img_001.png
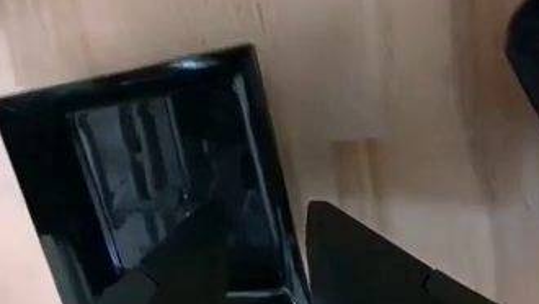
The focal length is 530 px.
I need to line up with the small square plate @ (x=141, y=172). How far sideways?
Left: 1.2 inches.

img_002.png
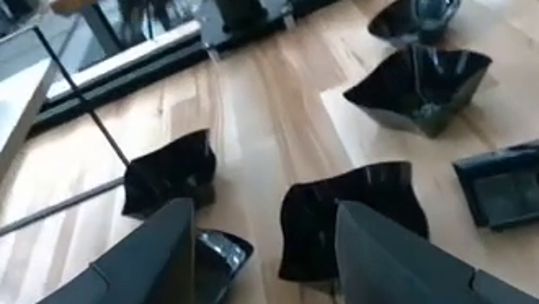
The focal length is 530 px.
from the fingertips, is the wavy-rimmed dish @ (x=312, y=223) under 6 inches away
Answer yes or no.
No.

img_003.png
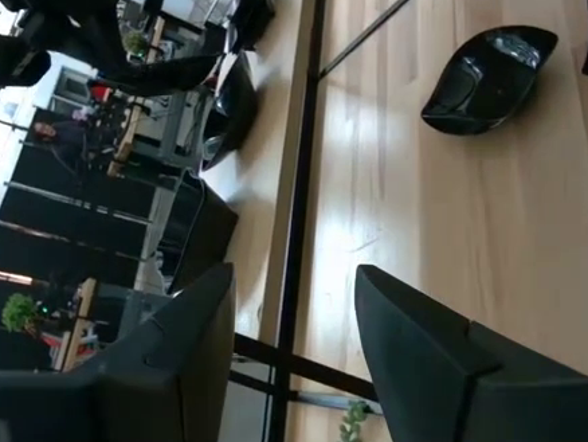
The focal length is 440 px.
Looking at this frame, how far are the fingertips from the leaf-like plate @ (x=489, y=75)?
Around 11.1 inches.

